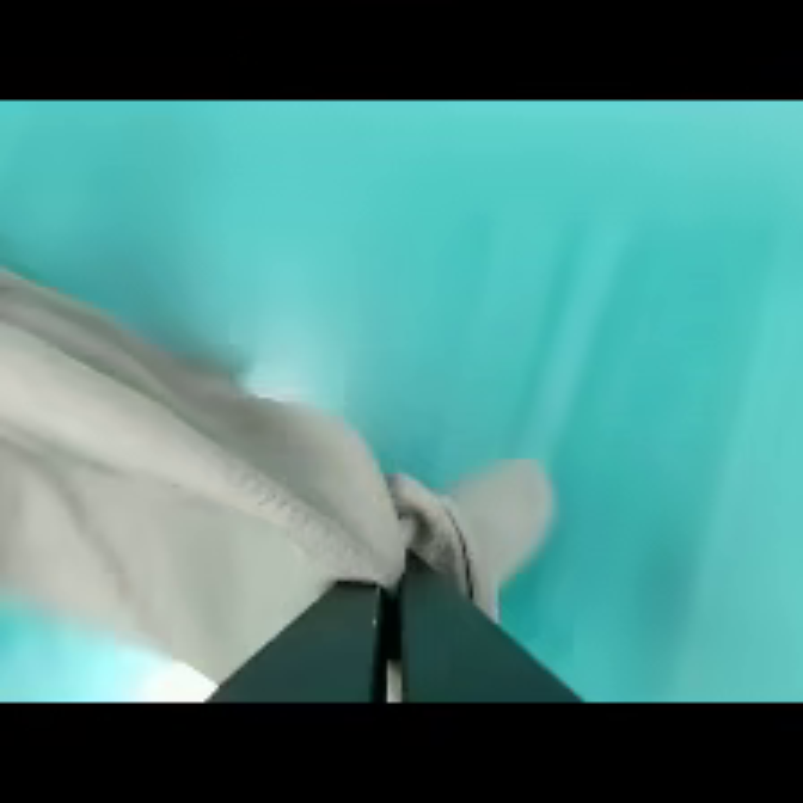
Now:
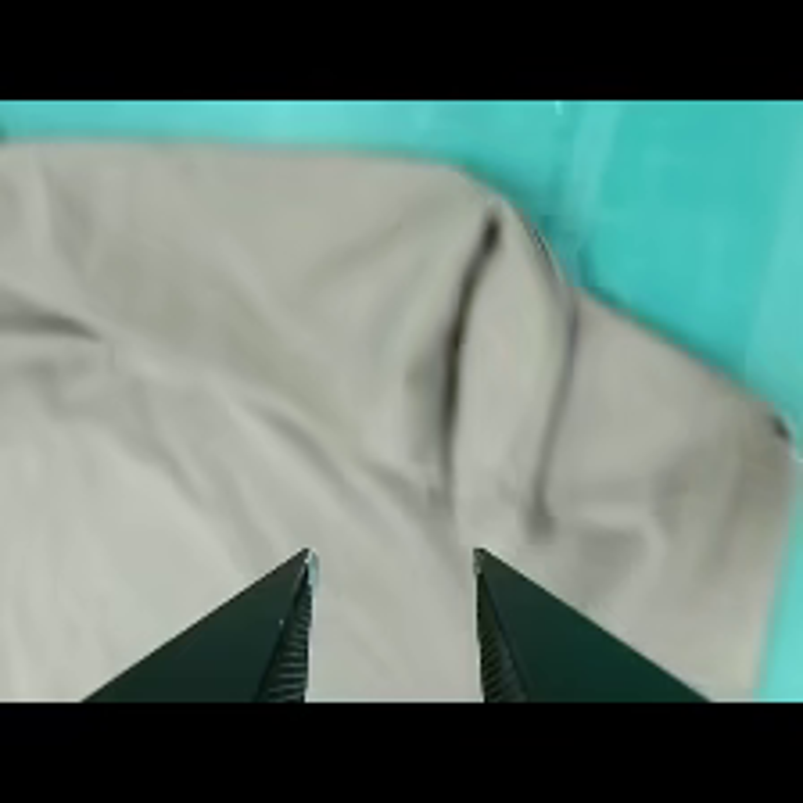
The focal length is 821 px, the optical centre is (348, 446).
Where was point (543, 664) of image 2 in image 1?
on the gripper
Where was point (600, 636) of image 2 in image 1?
on the gripper
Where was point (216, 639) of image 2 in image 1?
on the gripper
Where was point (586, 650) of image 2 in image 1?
on the gripper
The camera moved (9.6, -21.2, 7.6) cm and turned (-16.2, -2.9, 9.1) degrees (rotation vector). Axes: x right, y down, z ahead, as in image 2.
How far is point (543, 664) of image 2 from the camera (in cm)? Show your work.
Match in image 1: it moves with the camera, so can't triangulate
Estimated depth ≈ 11.5 cm
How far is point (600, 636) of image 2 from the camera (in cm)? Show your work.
Match in image 1: it moves with the camera, so can't triangulate
Estimated depth ≈ 12.3 cm
